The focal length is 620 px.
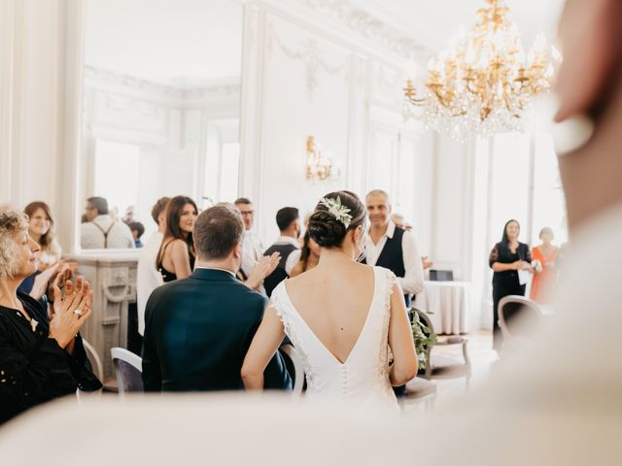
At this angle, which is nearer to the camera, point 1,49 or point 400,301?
point 400,301

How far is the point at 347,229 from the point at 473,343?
7.69 meters

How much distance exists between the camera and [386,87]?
977cm

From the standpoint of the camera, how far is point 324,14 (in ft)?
27.2

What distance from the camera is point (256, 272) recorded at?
150 inches

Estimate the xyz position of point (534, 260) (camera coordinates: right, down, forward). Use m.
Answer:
(2.75, 0.34, 7.68)

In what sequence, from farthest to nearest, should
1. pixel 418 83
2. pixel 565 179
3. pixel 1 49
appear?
pixel 418 83 → pixel 1 49 → pixel 565 179

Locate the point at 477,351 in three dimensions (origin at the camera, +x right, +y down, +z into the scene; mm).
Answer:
(2333, 1666, 8727)

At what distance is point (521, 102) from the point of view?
20.2 ft

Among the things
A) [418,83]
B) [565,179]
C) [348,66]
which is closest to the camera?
[565,179]

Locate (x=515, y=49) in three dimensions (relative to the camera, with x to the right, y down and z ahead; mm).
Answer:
(1968, -1771, 5996)

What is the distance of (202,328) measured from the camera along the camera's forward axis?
2.26 metres

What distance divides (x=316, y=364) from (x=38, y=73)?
4.06m

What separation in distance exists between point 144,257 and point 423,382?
2.07m

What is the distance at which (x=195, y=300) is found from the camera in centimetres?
229

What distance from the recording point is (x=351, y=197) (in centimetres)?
249

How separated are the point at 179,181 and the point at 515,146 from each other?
6.80 metres

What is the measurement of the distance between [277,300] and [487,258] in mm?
9407

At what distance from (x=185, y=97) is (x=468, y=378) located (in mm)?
3939

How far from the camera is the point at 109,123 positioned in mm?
5625

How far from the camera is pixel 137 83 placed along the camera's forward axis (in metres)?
5.92

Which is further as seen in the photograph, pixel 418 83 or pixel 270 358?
pixel 418 83

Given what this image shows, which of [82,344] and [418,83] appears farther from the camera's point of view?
[418,83]
